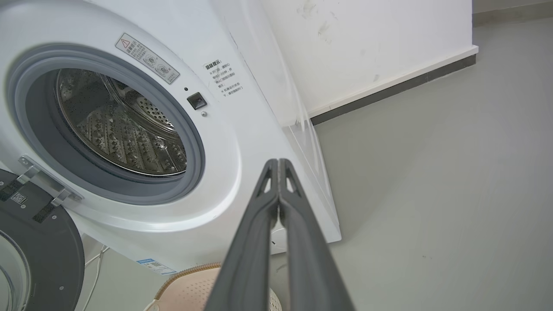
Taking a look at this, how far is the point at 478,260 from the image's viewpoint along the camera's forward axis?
40.2 centimetres

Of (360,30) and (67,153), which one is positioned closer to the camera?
(67,153)

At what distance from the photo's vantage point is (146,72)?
0.302 meters

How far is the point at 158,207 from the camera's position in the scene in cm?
50.2

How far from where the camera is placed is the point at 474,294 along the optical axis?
14.53 inches

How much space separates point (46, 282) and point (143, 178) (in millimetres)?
277

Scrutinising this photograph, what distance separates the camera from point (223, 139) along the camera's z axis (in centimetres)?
36.9

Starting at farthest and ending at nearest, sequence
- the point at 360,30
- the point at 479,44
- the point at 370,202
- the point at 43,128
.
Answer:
the point at 479,44
the point at 360,30
the point at 370,202
the point at 43,128

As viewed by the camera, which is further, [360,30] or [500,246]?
[360,30]

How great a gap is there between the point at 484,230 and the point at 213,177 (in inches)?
22.88

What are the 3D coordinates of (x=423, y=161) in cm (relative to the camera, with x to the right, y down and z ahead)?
(43.9, 2.8, 62.5)

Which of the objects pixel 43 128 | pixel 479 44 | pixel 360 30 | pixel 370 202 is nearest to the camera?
pixel 43 128

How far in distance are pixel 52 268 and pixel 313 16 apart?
1002 millimetres

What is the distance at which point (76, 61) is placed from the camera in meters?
0.288

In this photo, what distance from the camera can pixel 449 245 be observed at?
44.5 cm

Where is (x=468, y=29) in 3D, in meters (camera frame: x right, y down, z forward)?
(0.710, -0.452, 0.750)

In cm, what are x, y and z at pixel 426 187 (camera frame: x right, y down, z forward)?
(40.6, 9.5, 56.3)

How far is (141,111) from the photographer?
2.457ft

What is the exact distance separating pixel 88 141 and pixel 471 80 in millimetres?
1227

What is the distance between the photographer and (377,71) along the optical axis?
86.0cm

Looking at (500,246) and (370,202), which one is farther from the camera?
(370,202)

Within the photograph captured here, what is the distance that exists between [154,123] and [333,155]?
26.35 inches

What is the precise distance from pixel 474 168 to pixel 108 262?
1.459 meters
